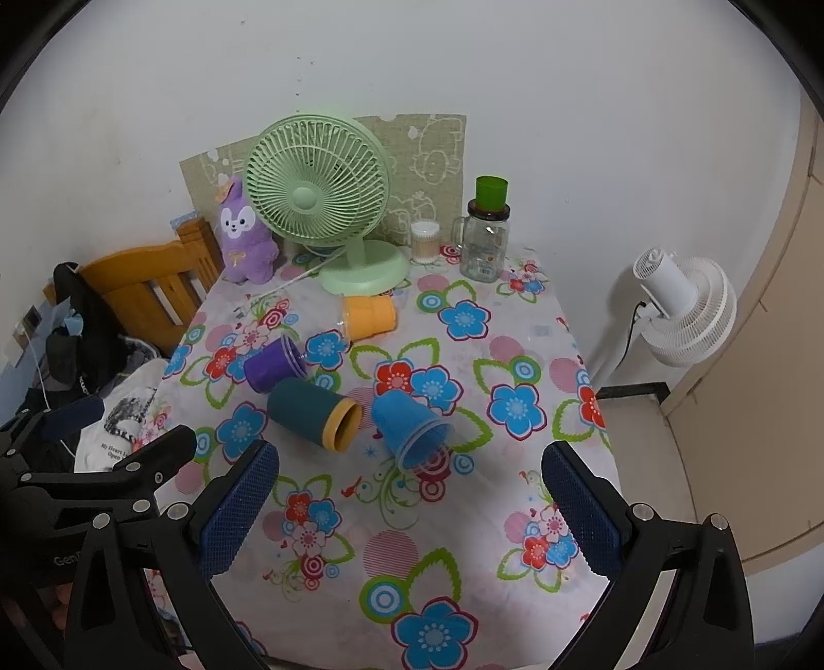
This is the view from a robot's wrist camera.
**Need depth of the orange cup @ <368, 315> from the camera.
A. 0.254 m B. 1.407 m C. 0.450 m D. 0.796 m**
C

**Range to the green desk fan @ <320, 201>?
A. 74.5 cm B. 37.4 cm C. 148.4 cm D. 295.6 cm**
B

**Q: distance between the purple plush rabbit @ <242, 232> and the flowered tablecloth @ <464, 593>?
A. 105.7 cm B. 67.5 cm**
B

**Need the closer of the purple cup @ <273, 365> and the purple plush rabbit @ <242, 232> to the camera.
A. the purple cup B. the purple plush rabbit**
A

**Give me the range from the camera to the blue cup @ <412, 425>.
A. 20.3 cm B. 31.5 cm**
B

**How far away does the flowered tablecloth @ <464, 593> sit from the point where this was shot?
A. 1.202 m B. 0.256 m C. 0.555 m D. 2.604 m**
B

